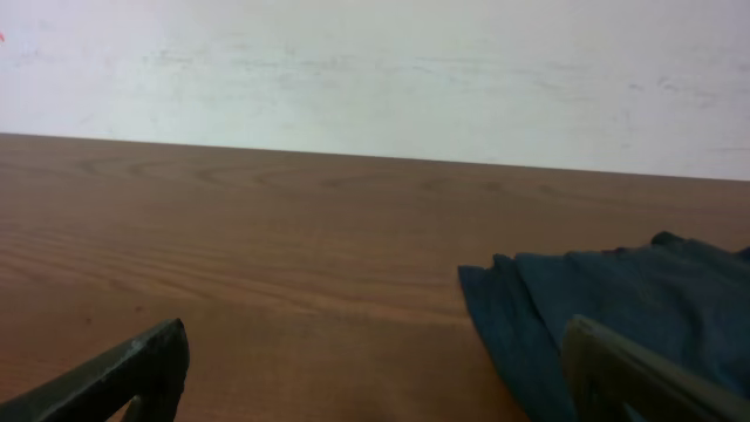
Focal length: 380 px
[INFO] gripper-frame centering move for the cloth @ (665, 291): Right: 25.6 cm, down: 13.1 cm.
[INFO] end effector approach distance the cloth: 20.1 cm.
